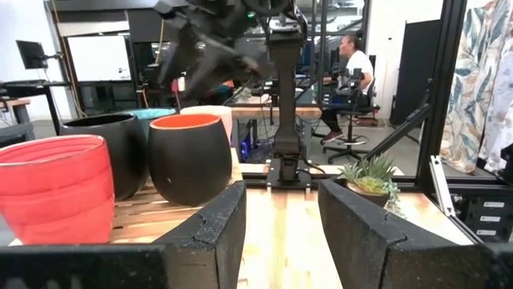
### left/right distance from the fingertips to the orange-lined dark mug
Answer in centimetres. Positive means right.
-9.3

### What's the along-axis gap between the gripper tips and the orange-lined dark mug? Answer in centimetres.
19.1

